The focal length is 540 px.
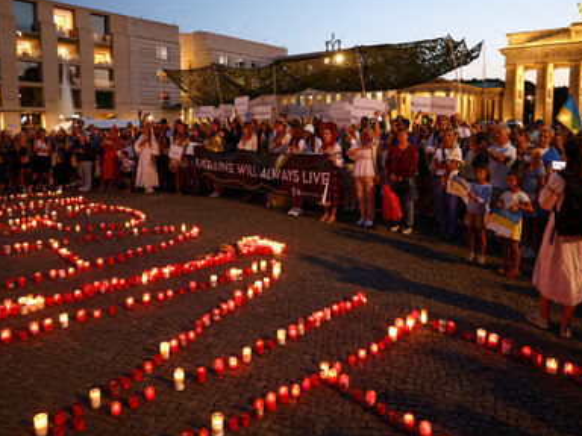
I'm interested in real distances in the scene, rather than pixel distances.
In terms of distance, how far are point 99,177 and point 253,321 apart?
1435cm

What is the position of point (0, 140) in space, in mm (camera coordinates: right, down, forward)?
(-10008, -2695, 19002)

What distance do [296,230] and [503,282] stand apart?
4776mm

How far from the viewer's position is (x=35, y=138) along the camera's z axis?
18728 mm

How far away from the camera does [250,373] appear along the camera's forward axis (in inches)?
193

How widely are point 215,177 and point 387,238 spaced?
7.15 m

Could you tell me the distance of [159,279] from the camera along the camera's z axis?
7915 millimetres

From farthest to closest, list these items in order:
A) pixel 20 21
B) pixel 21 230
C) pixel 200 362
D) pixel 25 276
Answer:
pixel 20 21
pixel 21 230
pixel 25 276
pixel 200 362

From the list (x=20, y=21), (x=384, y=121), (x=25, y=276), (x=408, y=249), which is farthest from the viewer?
(x=20, y=21)

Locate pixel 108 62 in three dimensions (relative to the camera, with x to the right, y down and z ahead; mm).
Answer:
(-21275, -18143, 63884)

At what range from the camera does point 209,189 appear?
55.4 ft

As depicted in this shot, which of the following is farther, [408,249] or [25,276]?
[408,249]

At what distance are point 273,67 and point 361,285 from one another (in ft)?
47.5

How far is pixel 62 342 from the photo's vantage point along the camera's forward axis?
18.6 ft

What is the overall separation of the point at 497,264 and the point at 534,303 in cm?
196

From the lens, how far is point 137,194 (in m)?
17.2

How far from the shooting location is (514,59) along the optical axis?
54732 millimetres

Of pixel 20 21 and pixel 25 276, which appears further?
pixel 20 21

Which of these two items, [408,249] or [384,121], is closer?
[408,249]

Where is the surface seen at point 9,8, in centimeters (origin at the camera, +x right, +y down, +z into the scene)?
(-2819, -2108, 5525)

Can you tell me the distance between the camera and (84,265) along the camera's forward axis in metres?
8.49

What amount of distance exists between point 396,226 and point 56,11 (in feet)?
202

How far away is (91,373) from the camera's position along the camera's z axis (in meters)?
4.91
